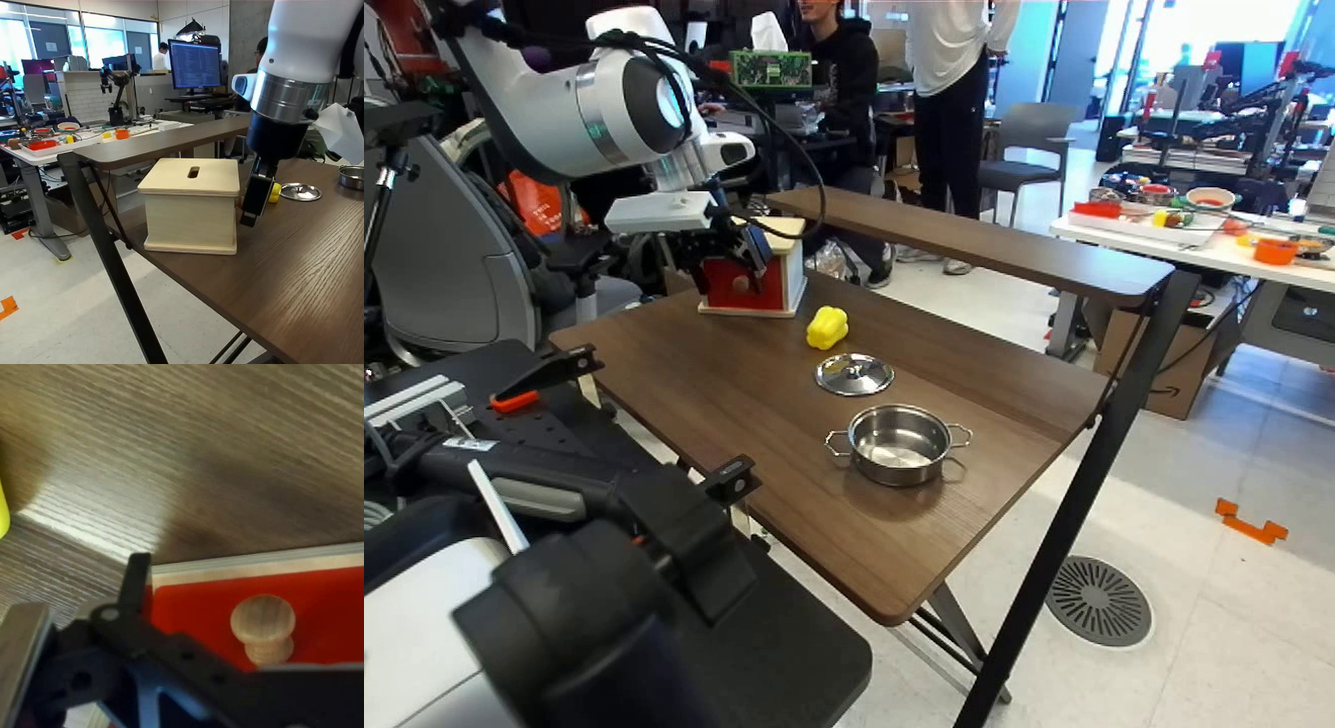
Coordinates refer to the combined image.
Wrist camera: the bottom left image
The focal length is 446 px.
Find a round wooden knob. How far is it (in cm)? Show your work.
Location: (263, 618)
Endpoints: (234, 635), (295, 625)
Size in pixels = √((295 - 234)² + (635 - 625)²) = 62 px
Actual size ≈ 2.1 cm
Distance from the camera = focal length · actual size / size in pixels = 446 · 2.1 / 62 = 15.1 cm
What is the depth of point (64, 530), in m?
0.231
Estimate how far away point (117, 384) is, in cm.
18.7
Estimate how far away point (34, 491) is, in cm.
22.2
